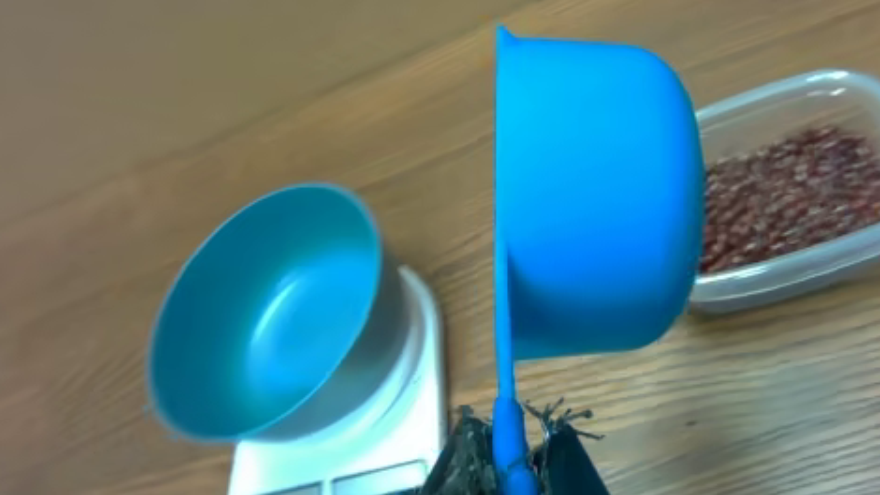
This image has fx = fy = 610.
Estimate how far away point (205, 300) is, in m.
0.41
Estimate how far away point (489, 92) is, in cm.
55.5
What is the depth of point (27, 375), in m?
0.57
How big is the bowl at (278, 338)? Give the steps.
Actual span ≈ 16.8 cm
Edges: (151, 385), (393, 259)
Span in the image = √((393 - 151)² + (385 - 259)²) = 273 px
